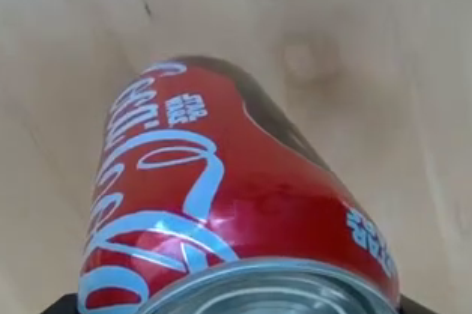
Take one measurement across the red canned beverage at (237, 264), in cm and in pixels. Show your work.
True size: about 5.4 cm
Endpoints: (80, 284), (384, 247)
Size in the image = sqrt((384 - 80)^2 + (284 - 247)^2) = 306 px
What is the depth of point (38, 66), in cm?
17.9
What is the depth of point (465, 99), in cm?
19.1
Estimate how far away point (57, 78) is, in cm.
18.1
